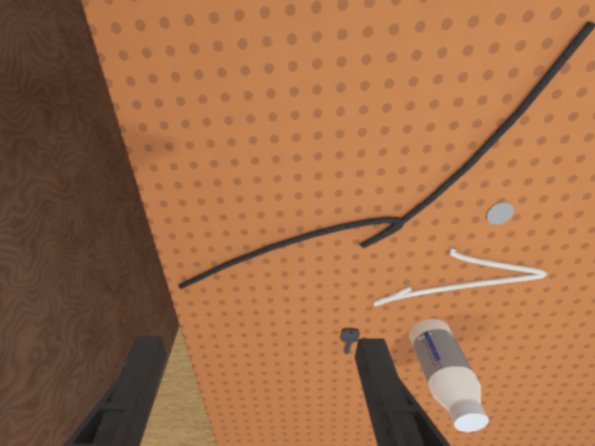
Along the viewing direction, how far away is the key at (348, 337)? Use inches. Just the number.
16.7

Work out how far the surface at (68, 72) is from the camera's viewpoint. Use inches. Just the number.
20.0

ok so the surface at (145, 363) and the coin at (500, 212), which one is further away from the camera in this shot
coin at (500, 212)

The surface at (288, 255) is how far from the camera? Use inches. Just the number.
14.3

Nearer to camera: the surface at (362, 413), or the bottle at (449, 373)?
bottle at (449, 373)

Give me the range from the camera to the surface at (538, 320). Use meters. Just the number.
0.424

